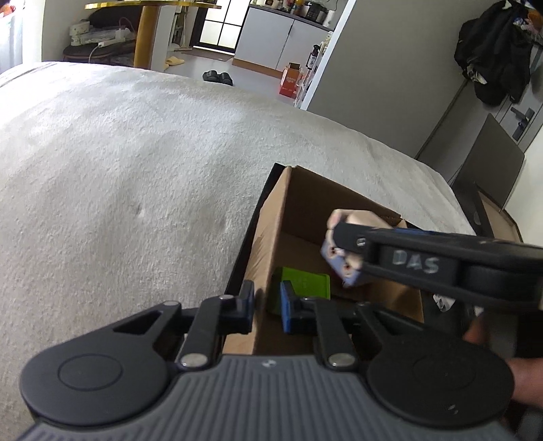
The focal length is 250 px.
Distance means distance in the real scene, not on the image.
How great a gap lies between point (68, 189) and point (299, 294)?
1.075ft

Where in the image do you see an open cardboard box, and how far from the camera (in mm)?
(316, 203), 280 mm

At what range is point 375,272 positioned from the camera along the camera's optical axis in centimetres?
12.0

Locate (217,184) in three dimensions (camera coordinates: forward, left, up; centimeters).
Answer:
(35.6, 7.3, 5.7)

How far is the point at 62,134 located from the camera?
33.2 cm

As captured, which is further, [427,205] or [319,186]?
[427,205]

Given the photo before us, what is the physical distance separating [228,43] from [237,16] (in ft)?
1.30

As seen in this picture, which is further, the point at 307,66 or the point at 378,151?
the point at 307,66

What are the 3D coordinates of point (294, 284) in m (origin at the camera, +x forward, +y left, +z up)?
(0.215, -0.024, -0.053)

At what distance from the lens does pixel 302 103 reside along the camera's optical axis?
1.72m

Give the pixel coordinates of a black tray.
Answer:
(250, 233)

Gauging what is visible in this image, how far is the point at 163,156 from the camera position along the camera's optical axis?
1.200 ft

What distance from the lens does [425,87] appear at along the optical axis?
126.1 cm

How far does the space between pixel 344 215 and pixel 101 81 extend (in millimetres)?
741

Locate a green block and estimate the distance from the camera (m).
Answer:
[304,285], 0.218 m

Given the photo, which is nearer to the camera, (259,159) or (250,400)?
(250,400)

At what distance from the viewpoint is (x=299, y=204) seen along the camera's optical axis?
28.4 cm

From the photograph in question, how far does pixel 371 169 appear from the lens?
22.46 inches

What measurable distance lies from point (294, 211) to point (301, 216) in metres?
0.01

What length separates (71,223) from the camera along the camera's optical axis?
0.24 metres
